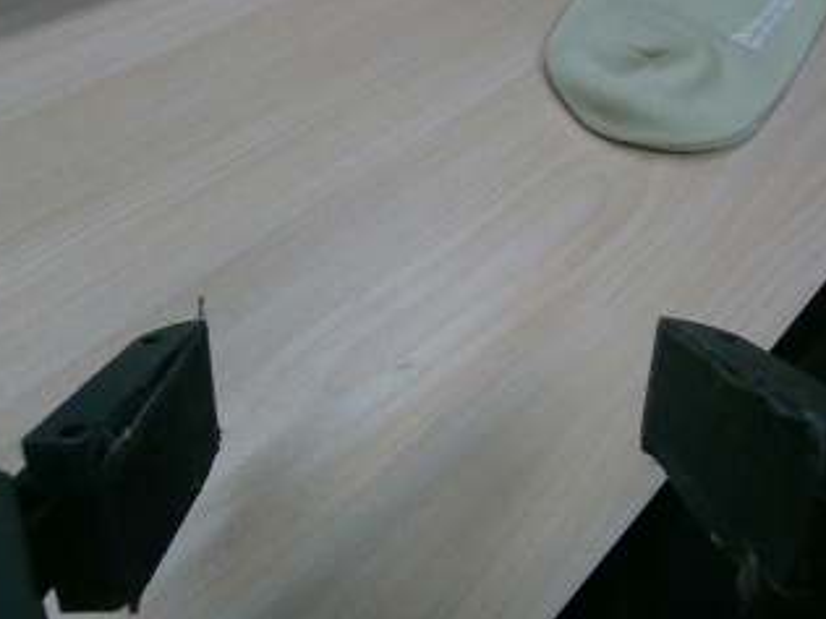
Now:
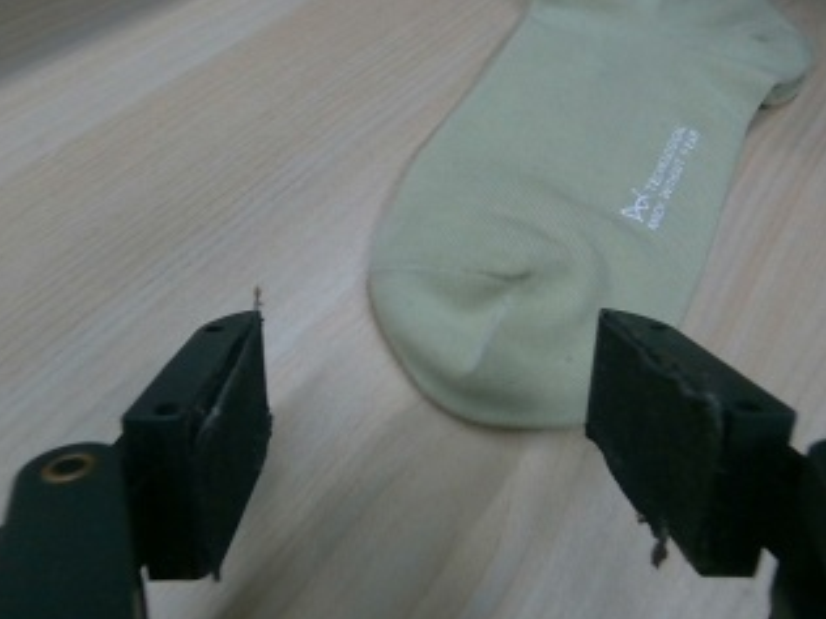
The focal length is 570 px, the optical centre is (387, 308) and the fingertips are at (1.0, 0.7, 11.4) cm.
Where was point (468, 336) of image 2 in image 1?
[619, 85]
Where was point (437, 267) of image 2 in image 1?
[598, 46]
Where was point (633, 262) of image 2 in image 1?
[739, 61]
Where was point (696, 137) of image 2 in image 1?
[793, 1]
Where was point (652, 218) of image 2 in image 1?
[754, 42]
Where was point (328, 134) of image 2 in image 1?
out of view
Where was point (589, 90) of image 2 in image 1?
out of view
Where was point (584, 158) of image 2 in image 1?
[702, 2]
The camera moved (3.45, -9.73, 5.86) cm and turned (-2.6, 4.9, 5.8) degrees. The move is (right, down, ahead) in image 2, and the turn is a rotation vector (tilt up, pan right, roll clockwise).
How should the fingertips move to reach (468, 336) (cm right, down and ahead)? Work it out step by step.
Same point in image 1: (619, 85)
Lens distortion: small
Without the rotation = (619, 85) rotated by (2.6, -4.9, -5.8) degrees = (543, 42)
Disparity in y = 42 - 336 = -294 px
Pixels from centre = 42 - 308 = -266 px
Depth = (focal length * move down - pixels from centre * move ahead) / disparity = (570 * (-9.73) - (-266) * 5.86) / (-294) = (-5546.1 - (-1558.76)) / (-294) = -3987.34 / (-294) = 13.6 cm
Right of the camera = (x - centre x) * depth / focal length = (468 - 387) * 13.6 / 570 = 1.9 cm
Down from the camera = (y - centre y) * depth / focal length = (336 - 308) * 13.6 / 570 = 0.7 cm
Offset = (right, down, depth) - fingertips = (1.9, 0.7, 13.6) - (1.0, 0.7, 11.4) = (0.9, 0.0, 2.2) cm
Between the fingers? no
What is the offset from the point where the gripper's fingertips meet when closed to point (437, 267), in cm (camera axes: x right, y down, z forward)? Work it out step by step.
Same point in image 1: (598, 46)
Lens distortion: small
Without the rotation = (598, 46) rotated by (2.6, -4.9, -5.8) degrees = (520, 4)
Disparity in y = 4 - 267 = -263 px
Pixels from centre = 4 - 308 = -304 px
Depth = (focal length * move down - pixels from centre * move ahead) / disparity = (570 * (-9.73) - (-304) * 5.86) / (-263) = (-5546.1 - (-1781.44)) / (-263) = -3764.66 / (-263) = 14.3 cm
Right of the camera = (x - centre x) * depth / focal length = (437 - 387) * 14.3 / 570 = 1.3 cm
Down from the camera = (y - centre y) * depth / focal length = (267 - 308) * 14.3 / 570 = -1.0 cm
Offset = (right, down, depth) - fingertips = (1.3, -1.0, 14.3) - (1.0, 0.7, 11.4) = (0.3, -1.7, 2.9) cm
Between the fingers? no
